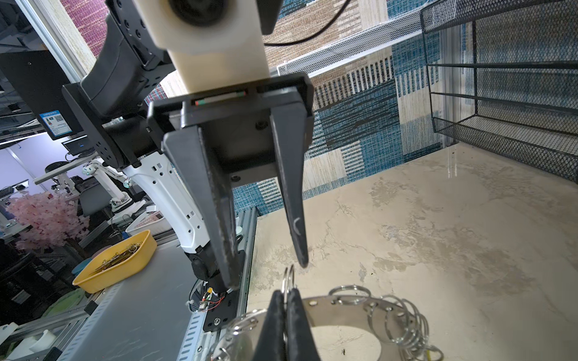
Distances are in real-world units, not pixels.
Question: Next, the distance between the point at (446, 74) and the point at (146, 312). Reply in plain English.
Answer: Roughly 105.7cm.

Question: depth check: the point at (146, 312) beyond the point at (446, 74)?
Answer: no

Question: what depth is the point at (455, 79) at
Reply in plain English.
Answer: Somewhere near 62.1cm.

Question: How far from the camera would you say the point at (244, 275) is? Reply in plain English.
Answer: Depth: 51.7cm.

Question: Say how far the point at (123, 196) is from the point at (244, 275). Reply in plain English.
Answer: Just about 105.9cm.

